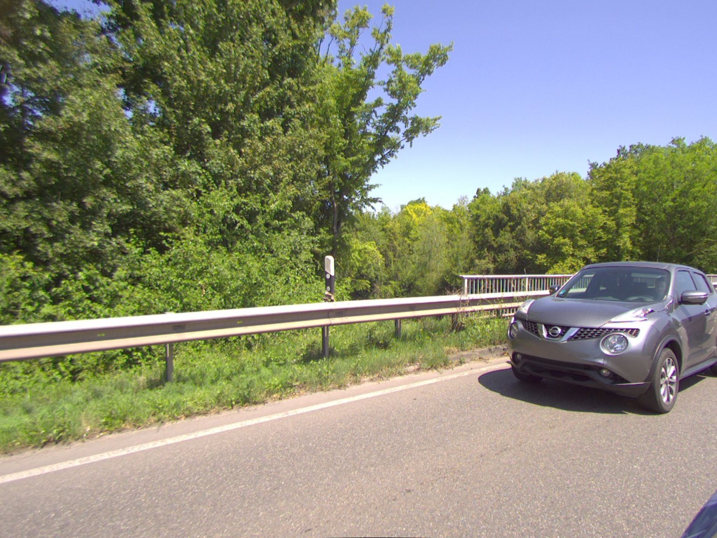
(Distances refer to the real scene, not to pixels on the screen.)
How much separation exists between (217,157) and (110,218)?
2.24 m

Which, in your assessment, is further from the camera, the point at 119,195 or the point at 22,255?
the point at 119,195

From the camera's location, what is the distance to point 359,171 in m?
16.6

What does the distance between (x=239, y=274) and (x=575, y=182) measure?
1729 inches

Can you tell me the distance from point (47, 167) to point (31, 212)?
619 mm

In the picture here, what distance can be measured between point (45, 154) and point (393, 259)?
218 feet

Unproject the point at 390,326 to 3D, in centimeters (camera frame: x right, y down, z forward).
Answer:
(57, 95, 770)

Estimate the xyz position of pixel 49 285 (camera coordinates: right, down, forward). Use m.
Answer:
(-4.44, 0.23, 6.64)

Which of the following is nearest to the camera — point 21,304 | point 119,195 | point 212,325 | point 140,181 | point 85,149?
point 212,325

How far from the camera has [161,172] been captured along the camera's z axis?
8.83 m

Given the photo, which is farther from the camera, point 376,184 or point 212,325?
point 376,184

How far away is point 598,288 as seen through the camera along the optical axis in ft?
21.8

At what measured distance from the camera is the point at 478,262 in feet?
155

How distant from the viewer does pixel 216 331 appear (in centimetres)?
488

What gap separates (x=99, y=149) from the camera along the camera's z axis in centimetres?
694

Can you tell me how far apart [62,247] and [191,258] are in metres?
1.65

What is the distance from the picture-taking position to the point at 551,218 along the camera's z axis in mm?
41642

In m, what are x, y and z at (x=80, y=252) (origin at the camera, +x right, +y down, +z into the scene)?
(-4.08, -0.23, 6.74)

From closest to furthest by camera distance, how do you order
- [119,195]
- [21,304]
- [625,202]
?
[21,304] < [119,195] < [625,202]

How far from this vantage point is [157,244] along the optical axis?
8.75 m

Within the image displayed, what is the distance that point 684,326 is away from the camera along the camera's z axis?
15.4 feet

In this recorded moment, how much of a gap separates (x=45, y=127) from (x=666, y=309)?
8.11 meters
